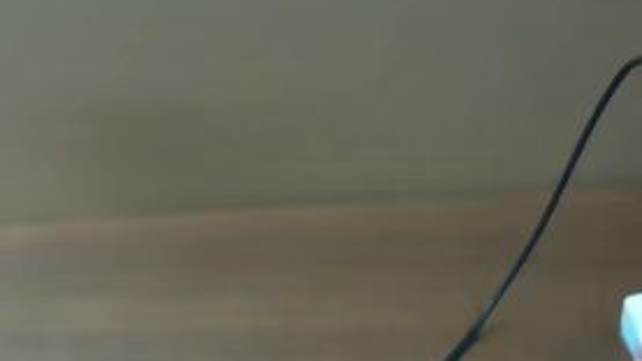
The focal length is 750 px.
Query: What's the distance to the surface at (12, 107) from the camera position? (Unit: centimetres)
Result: 63.9 centimetres
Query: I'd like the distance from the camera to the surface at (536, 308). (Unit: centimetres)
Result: 47.6 centimetres
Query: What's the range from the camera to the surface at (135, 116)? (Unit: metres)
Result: 0.633 metres
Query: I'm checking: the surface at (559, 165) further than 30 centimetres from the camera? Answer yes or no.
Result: yes
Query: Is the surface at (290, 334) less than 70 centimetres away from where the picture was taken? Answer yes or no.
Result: yes
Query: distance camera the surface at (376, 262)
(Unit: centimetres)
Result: 54.9 centimetres
